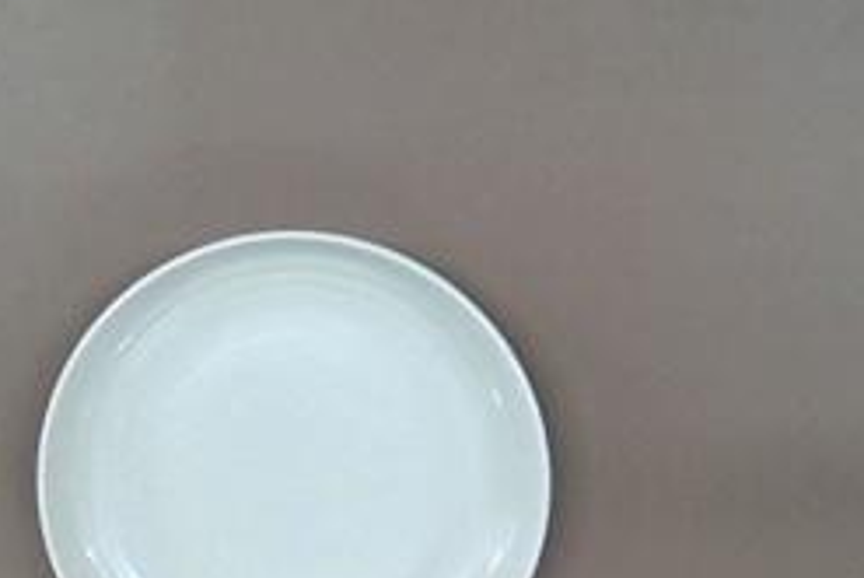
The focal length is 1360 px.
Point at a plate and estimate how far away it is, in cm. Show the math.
Position in the image: (295, 450)
Edge pixels: (40, 481), (547, 481)
Size in pixels = 547 - 40 = 507 px
Physical size ≈ 19.7 cm
Distance = focal length * physical size / size in pixels = 1360 * 19.7 / 507 = 52.8 cm
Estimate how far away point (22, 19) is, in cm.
52.2
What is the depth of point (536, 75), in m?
0.52
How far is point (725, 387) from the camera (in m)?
0.54
